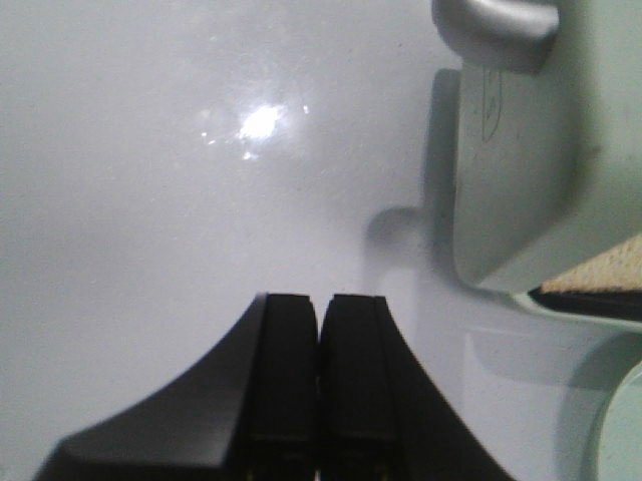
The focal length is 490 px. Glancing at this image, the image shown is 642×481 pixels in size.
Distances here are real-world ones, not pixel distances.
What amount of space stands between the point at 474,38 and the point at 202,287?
24.6cm

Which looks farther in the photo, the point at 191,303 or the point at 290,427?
the point at 191,303

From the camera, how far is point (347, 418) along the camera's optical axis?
75mm

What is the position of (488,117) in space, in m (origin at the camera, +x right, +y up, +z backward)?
(0.087, 0.054, -0.261)

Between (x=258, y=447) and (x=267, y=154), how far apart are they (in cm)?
32.1

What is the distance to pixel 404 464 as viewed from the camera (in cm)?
6.7

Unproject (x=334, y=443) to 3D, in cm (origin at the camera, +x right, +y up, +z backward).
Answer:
(0.2, -3.2, -7.2)

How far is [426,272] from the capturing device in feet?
1.219

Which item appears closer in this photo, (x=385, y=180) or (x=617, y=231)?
(x=617, y=231)

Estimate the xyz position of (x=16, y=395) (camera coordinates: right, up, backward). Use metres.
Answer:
(-0.188, -0.108, -0.307)

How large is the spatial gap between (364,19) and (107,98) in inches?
8.74

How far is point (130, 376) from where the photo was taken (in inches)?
12.63

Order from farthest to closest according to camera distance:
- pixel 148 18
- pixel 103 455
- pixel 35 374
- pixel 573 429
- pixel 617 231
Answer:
pixel 148 18, pixel 573 429, pixel 35 374, pixel 617 231, pixel 103 455

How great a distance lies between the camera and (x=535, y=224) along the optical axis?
0.187 m

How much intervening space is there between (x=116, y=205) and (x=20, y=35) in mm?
160

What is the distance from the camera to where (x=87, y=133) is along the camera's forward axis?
1.201ft

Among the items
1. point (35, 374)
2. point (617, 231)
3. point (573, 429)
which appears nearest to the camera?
point (617, 231)

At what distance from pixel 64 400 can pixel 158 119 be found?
203mm

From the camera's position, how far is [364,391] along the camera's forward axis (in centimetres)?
8.1

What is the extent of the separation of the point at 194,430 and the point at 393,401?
31 mm

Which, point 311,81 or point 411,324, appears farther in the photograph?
point 311,81

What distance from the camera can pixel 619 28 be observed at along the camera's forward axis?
0.481 feet

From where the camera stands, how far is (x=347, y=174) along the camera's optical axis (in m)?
0.386
